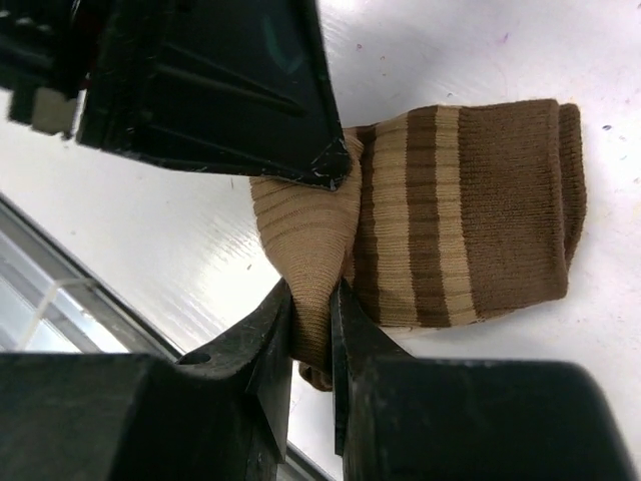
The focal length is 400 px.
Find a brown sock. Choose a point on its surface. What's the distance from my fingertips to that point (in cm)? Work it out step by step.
Where the fingertips would meet: at (314, 287), depth ~ 14.9 cm
Brown sock: at (471, 219), depth ~ 13.5 cm
Forward = object depth - fingertip depth = 13.5 - 14.9 = -1.4 cm
Right of the fingertips ~ 5.4 cm
Down from the fingertips ~ -2.5 cm
Total distance = sqrt(forward**2 + right**2 + down**2) = sqrt((-1.4)**2 + 5.4**2 + (-2.5)**2) = 6.1 cm
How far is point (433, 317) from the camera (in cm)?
13.8
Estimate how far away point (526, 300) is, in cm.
13.2
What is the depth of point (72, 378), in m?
0.033
